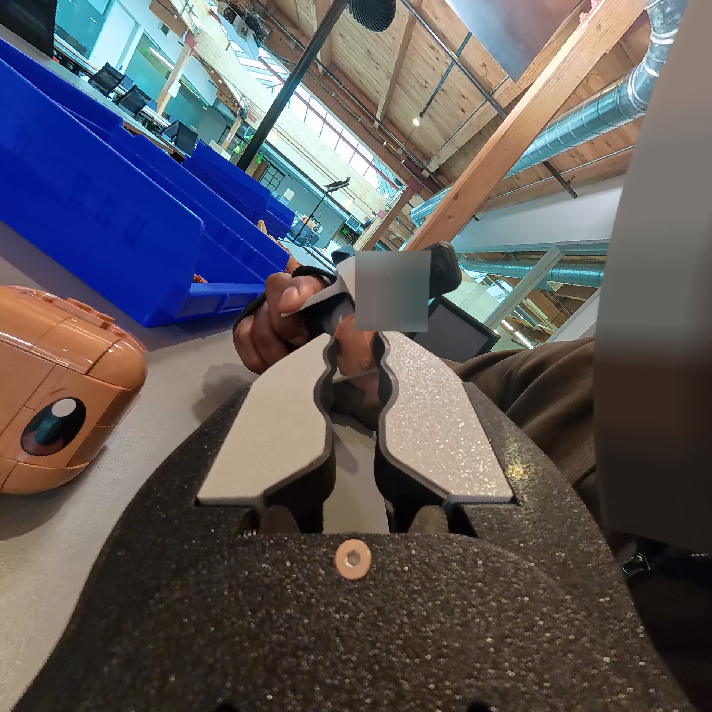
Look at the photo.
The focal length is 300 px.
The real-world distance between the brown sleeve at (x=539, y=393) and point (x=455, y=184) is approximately 185 cm.
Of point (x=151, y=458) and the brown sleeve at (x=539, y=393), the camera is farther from the brown sleeve at (x=539, y=393).
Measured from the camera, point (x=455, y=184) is 178 cm away.
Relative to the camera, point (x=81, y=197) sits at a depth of 22 cm.
